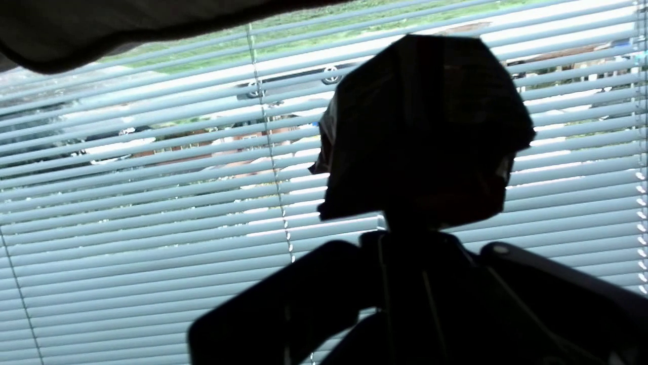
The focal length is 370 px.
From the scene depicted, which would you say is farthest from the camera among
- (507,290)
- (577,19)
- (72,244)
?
(72,244)

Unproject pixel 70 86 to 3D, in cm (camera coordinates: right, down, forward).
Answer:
(-37.3, -14.2, 54.2)

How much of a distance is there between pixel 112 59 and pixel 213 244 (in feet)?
1.004

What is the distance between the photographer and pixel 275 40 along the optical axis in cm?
50.3

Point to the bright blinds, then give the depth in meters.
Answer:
[152, 203], 0.575 meters

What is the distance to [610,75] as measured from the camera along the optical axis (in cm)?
47.9

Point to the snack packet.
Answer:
[430,127]

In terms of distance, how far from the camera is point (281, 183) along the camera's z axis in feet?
1.815

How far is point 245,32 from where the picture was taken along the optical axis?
19.85 inches

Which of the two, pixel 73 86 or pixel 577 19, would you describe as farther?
pixel 73 86

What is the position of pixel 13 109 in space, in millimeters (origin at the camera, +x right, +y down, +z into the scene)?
(-469, -111, 558)

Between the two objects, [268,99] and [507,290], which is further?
[268,99]

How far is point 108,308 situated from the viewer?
623 mm

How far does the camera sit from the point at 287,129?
0.535 m

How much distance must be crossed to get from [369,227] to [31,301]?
58.4cm

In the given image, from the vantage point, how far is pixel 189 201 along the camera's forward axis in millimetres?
569

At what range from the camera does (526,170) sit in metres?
0.518

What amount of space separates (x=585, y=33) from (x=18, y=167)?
82.9 cm

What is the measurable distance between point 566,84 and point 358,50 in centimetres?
27.7
